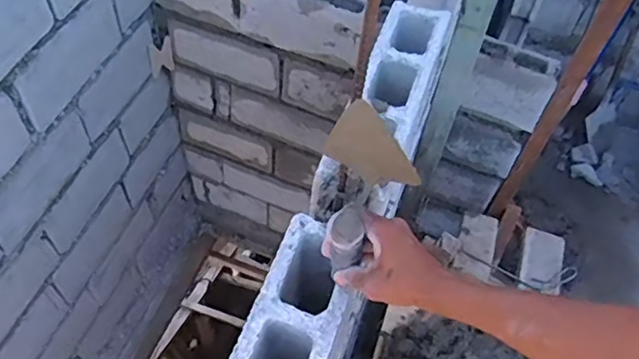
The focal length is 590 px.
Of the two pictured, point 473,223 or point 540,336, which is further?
point 473,223

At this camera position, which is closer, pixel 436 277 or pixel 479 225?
pixel 436 277

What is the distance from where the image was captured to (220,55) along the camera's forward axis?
1.90 meters

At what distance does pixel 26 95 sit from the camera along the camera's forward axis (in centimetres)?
144.9

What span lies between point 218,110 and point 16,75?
822mm

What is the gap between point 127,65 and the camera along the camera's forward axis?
1.81 metres

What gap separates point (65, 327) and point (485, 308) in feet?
6.13

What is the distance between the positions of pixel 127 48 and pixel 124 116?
0.790 feet

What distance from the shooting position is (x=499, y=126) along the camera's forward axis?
5.426ft

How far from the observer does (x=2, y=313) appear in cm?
161.7

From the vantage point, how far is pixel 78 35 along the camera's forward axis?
60.84 inches

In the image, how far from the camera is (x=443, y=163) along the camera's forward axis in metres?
1.84

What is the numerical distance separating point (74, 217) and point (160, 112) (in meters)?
0.52

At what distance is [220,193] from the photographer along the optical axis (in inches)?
101.85

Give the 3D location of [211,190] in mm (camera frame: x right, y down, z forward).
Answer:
(-478, 49, 2599)

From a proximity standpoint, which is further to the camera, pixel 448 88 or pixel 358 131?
pixel 448 88

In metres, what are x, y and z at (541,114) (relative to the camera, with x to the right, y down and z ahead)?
(0.601, -0.176, 1.588)

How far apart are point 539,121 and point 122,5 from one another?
4.005 feet

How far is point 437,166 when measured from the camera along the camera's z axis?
185.0 centimetres

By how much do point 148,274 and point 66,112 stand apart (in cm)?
99.4

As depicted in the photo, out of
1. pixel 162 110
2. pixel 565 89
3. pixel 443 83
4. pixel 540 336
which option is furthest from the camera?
pixel 162 110

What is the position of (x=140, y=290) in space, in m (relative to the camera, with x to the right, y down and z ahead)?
(-0.733, 0.455, 2.400)

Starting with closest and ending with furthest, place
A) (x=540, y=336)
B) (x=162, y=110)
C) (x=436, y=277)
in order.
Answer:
1. (x=540, y=336)
2. (x=436, y=277)
3. (x=162, y=110)
